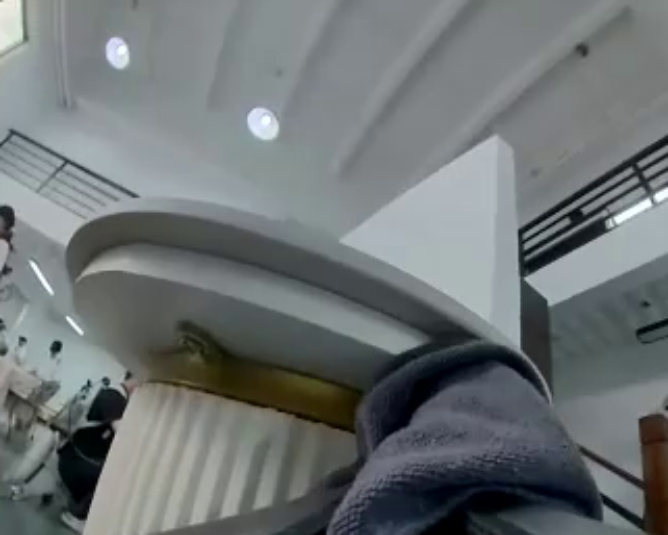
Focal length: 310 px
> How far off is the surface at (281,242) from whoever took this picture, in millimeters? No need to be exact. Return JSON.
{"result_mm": 107}
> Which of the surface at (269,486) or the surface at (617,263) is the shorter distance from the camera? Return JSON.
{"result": "surface at (269,486)"}
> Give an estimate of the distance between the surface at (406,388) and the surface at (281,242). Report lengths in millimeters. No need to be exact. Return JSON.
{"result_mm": 67}
